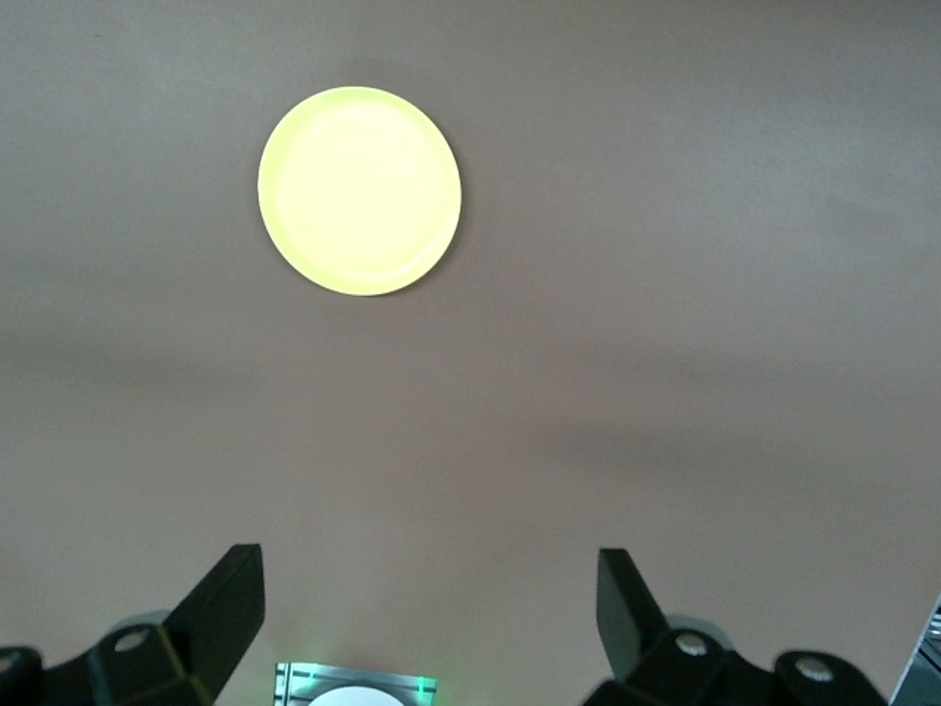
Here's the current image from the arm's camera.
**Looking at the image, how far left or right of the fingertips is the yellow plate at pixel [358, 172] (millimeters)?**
Left by 94 mm

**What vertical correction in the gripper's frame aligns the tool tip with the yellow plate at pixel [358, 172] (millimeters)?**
Up by 186 mm

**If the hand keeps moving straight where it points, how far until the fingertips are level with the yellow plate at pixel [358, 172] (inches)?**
Approx. 15.4 in

